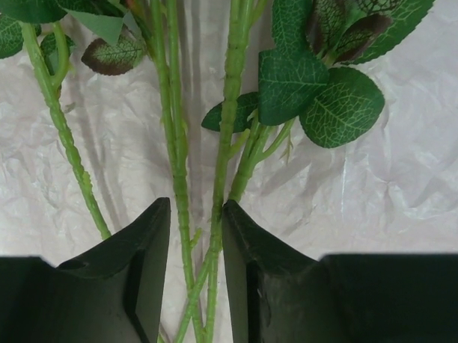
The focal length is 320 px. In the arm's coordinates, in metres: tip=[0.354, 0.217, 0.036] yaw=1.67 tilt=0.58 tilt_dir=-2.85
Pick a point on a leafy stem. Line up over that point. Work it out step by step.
Leafy stem: at (42, 75)
Spot straight below the gripper: (199, 191)
Offset right in the picture ≈ -0.063 m
Offset up in the picture ≈ 0.058 m
Picture right, in the arm's axes = (cos(yaw), sin(yaw)) = (cos(1.67), sin(1.67)) = (-0.099, 0.995)
Picture up, in the arm's axes = (-sin(yaw), cos(yaw)) = (-0.995, -0.099)
Move = offset right * picture right + offset up * picture up = -0.063 * (-0.099, 0.995) + 0.058 * (-0.995, -0.099) = (-0.051, -0.068) m
New position = tip + move = (0.354, 0.217) + (-0.051, -0.068) = (0.303, 0.149) m
Distance to move = sqrt((-0.051)^2 + (-0.068)^2) = 0.085 m
Lined up before moving (within 0.02 m)? 0.085 >= 0.02, so no
